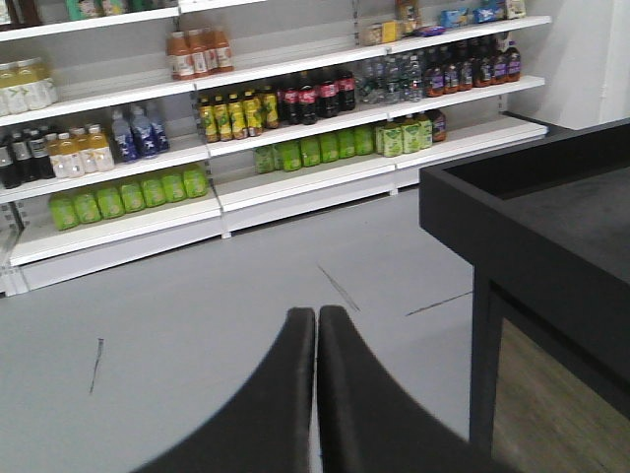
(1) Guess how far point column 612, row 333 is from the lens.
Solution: 47.9 cm
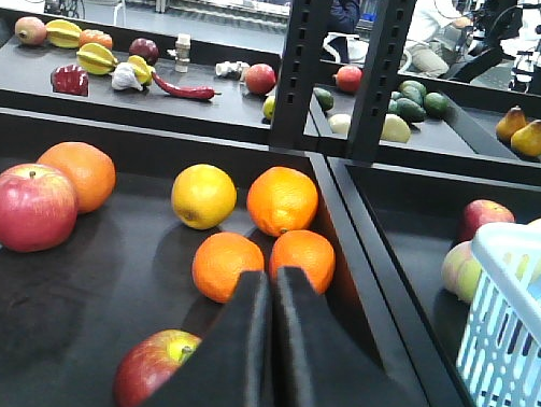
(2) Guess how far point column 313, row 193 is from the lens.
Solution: 70.5 cm
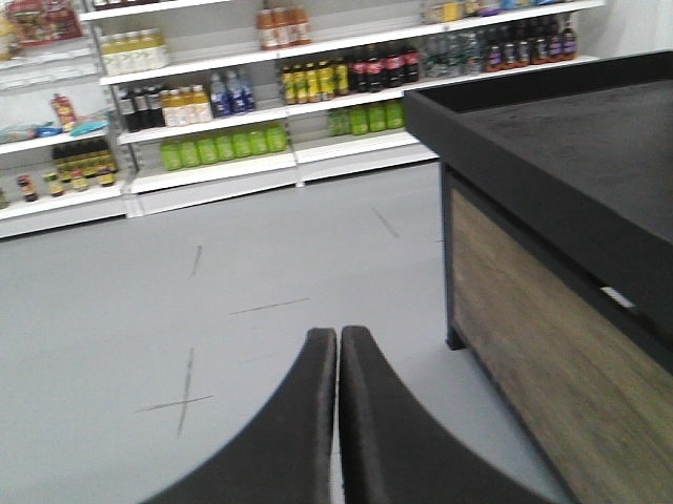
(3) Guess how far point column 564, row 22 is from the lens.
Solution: 307.9 cm
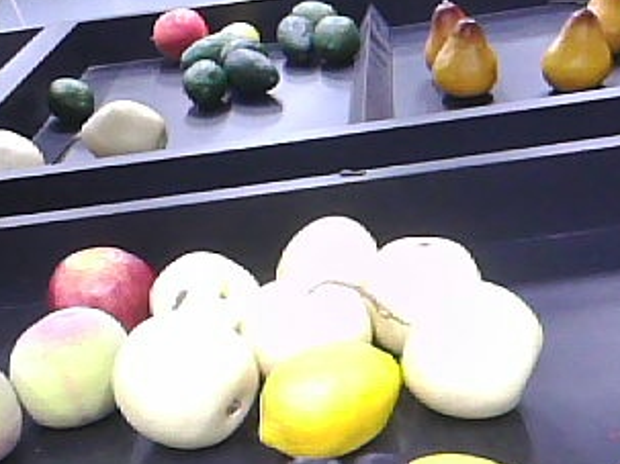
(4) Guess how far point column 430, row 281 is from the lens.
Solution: 64.3 cm
